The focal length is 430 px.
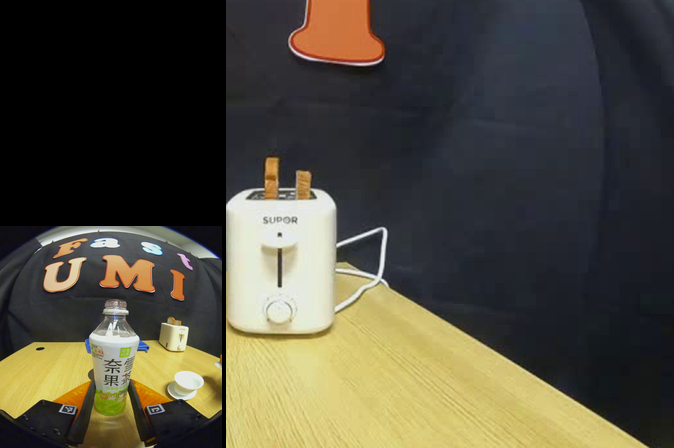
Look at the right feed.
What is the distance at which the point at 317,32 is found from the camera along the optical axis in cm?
61.5

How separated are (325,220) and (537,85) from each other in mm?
590

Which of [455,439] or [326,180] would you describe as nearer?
[455,439]

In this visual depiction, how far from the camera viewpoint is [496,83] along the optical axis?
819mm

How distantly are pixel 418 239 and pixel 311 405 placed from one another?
0.57 meters

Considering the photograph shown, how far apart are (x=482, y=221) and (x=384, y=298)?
0.31m

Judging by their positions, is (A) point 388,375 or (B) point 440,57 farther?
(B) point 440,57

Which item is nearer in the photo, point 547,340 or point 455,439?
point 455,439

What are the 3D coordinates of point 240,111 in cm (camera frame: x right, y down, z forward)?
(-30.2, -20.8, 56.7)

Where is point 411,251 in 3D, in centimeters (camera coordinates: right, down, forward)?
(-8.0, 6.2, 84.6)

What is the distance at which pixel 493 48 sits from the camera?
0.83 meters

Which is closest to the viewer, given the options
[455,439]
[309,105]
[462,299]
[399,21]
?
[455,439]

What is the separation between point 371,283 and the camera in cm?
66.3

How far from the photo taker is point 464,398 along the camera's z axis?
355 mm

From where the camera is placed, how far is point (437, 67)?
2.564ft

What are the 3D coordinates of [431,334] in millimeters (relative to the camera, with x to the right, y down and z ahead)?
(-17, 149, 498)

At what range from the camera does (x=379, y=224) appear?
0.78 m

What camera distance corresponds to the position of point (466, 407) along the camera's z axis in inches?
13.35

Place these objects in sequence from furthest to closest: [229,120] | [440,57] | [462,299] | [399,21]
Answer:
[462,299] > [440,57] > [399,21] > [229,120]

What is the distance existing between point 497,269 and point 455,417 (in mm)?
528

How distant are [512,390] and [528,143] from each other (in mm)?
561

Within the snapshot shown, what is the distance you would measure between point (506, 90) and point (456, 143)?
6.68 inches

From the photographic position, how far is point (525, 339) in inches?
32.54
